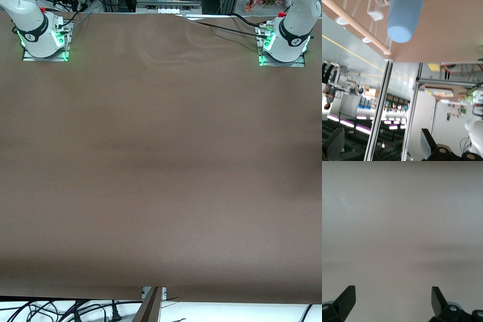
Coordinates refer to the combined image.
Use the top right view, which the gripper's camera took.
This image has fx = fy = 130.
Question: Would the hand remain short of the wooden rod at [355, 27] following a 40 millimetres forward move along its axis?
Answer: yes

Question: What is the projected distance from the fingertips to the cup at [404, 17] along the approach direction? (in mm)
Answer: Roughly 105 millimetres.

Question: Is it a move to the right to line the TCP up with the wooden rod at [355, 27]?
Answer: no

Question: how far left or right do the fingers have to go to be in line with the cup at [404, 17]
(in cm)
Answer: 3.5 centimetres right.

